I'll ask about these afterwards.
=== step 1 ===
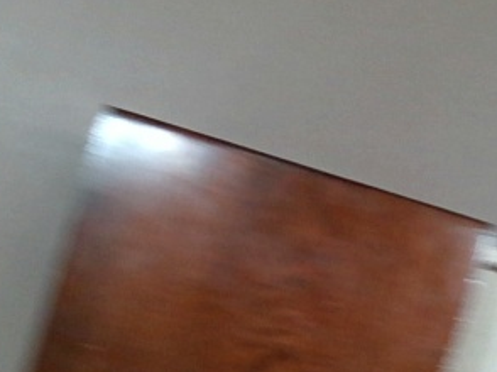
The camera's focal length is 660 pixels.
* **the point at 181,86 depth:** 64.7 cm
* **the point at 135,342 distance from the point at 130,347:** 0.5 cm
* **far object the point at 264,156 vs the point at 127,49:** the point at 127,49
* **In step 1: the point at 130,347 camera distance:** 41.9 cm
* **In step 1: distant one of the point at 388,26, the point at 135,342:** the point at 388,26
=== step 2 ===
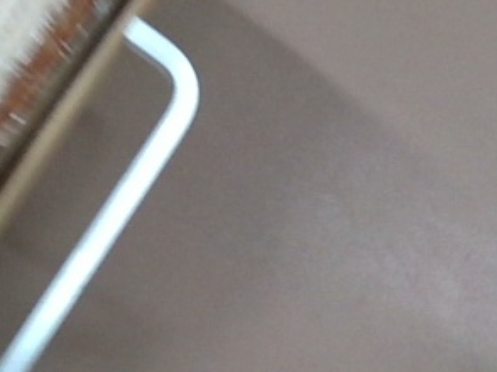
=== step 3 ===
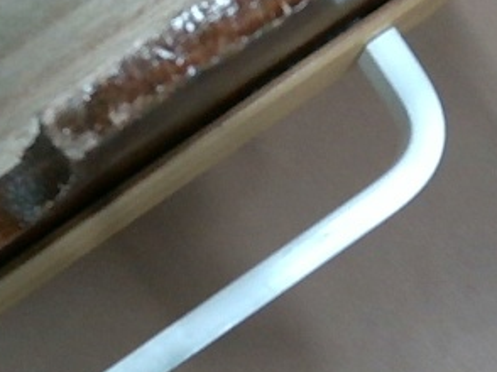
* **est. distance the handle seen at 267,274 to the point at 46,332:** 17.6 cm
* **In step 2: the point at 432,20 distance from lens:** 37.2 cm
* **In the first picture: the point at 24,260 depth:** 65.2 cm
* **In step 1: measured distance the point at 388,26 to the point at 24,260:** 41.7 cm
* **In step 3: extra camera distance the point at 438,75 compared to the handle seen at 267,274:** 15.2 cm
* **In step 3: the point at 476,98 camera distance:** 27.9 cm
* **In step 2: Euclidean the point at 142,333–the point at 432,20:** 23.5 cm
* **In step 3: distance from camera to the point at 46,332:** 27.6 cm
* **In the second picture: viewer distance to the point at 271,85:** 35.9 cm
